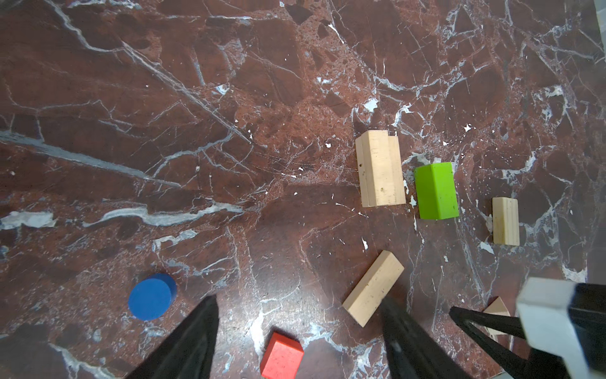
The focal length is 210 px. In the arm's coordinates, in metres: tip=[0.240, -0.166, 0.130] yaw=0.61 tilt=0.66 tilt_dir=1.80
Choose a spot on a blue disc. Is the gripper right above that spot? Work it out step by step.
Blue disc: pixel (154, 292)
Spot straight below the gripper: (265, 261)
Offset right in the picture ≈ -0.090 m
Offset up in the picture ≈ -0.017 m
Picture right, in the arm's axes = (cos(yaw), sin(yaw)) = (cos(0.61), sin(0.61)) = (0.820, 0.573)
Picture up, in the arm's axes = (-sin(yaw), cos(yaw)) = (-0.573, 0.820)
Move = offset right × picture right + offset up × picture up = -0.090 × (0.820, 0.573) + (-0.017) × (-0.573, 0.820) = (-0.064, -0.066) m
Target = tip + move = (0.240, -0.166) + (-0.064, -0.066) = (0.176, -0.232) m
Length of the move = √((-0.064)² + (-0.066)²) = 0.092 m
Lined up (within 0.02 m)? 0.092 ≥ 0.02, so no
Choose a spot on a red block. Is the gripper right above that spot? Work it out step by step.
Red block: pixel (282, 357)
Spot straight below the gripper: (265, 261)
Offset right in the picture ≈ 0.016 m
Offset up in the picture ≈ -0.078 m
Picture right, in the arm's axes = (cos(yaw), sin(yaw)) = (cos(0.61), sin(0.61)) = (0.820, 0.573)
Picture up, in the arm's axes = (-sin(yaw), cos(yaw)) = (-0.573, 0.820)
Move = offset right × picture right + offset up × picture up = 0.016 × (0.820, 0.573) + (-0.078) × (-0.573, 0.820) = (0.058, -0.055) m
Target = tip + move = (0.240, -0.166) + (0.058, -0.055) = (0.298, -0.221) m
Length of the move = √(0.058² + (-0.055)²) = 0.080 m
Lined up (within 0.02 m)? 0.080 ≥ 0.02, so no
